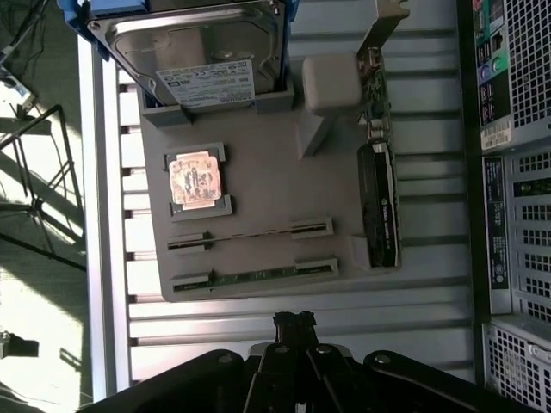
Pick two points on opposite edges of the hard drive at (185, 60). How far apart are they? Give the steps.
Actual span: about 10.1 cm
Edge pixels: (122, 67), (282, 50)
Apparent span = sqrt((282 - 122)^2 + (67 - 50)^2) = 161 px
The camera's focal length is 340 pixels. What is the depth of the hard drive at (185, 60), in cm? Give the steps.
Distance = focal length * actual span / apparent span = 340 * 10.1 / 161 = 21.3 cm
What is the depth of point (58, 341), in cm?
114.1
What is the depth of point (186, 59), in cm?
20.6
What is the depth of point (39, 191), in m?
1.145
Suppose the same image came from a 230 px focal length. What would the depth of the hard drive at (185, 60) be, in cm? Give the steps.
Distance = focal length * actual span / apparent span = 230 * 10.1 / 161 = 14.4 cm
